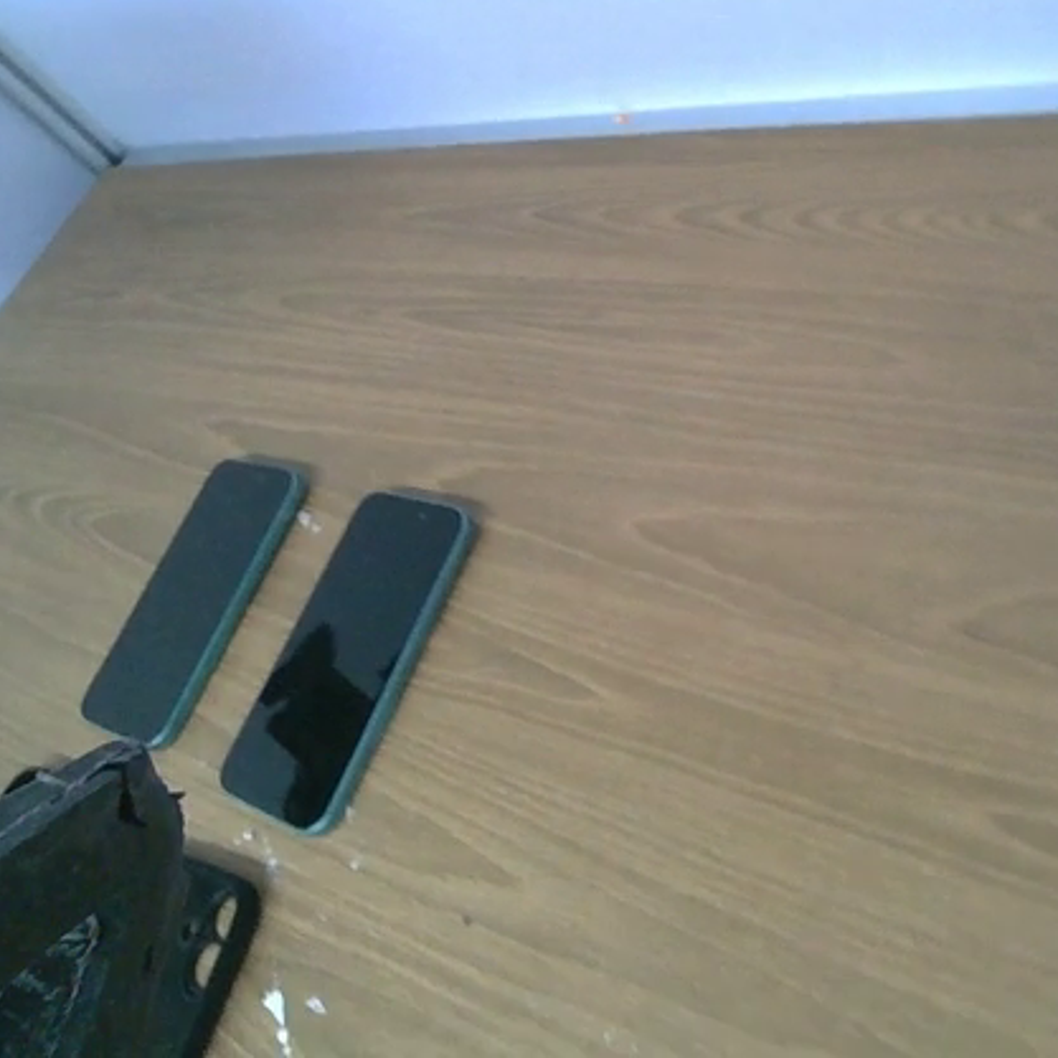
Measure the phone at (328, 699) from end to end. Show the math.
Physical size ≈ 14.7 cm
Edges: (269, 815), (431, 499)
Size in pixels = √((431 - 269)² + (815 - 499)²) = 355 px
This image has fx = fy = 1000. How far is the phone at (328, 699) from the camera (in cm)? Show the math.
Depth = focal length · physical size / size in pixels = 1000 · 14.7 / 355 = 41.4 cm
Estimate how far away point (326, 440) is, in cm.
52.0
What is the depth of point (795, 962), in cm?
29.8
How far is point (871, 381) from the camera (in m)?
0.40
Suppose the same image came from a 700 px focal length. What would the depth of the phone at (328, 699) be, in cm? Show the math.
Depth = focal length · physical size / size in pixels = 700 · 14.7 / 355 = 29.0 cm
